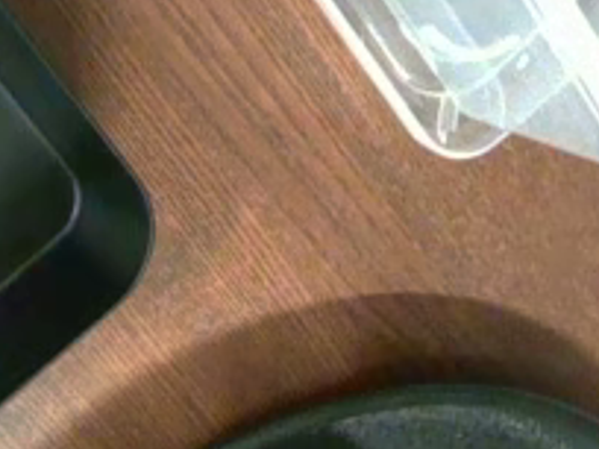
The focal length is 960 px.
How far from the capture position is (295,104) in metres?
0.31

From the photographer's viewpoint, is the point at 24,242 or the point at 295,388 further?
the point at 295,388

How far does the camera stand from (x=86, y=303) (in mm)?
267

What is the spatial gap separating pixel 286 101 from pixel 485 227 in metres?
0.10

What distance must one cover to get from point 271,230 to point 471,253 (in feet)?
0.27

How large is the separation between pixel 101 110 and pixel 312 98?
72mm

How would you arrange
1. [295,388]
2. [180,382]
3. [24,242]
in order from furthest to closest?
[295,388], [180,382], [24,242]

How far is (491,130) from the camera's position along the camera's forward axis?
1.141 feet

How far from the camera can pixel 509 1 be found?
0.24 m

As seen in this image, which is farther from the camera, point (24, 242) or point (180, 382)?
point (180, 382)

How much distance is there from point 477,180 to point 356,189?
51 mm

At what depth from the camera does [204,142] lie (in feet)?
0.99

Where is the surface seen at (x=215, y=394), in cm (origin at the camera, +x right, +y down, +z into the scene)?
(-2.9, 5.6, 32.5)

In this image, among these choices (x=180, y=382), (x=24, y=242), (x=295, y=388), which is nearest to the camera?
(x=24, y=242)

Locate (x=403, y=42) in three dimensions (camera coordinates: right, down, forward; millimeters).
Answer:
(34, -61, 320)

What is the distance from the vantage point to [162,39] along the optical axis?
0.939 feet

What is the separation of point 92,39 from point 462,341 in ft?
0.60

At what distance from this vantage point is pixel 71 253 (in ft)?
0.92

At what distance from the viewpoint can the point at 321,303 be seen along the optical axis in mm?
337

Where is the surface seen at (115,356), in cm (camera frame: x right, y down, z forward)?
(-5.9, 4.2, 30.5)

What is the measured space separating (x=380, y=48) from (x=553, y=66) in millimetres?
90

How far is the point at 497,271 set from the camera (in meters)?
0.37
